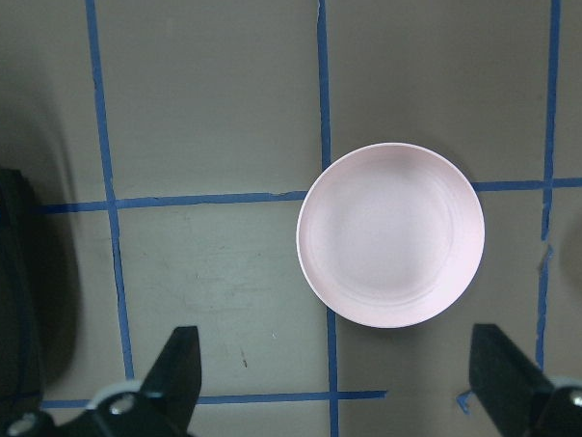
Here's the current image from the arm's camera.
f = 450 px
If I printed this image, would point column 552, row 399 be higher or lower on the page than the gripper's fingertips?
lower
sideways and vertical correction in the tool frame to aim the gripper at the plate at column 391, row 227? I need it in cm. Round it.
right 8, down 3
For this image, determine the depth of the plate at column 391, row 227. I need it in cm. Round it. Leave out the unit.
50
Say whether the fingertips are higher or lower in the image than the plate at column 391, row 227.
lower
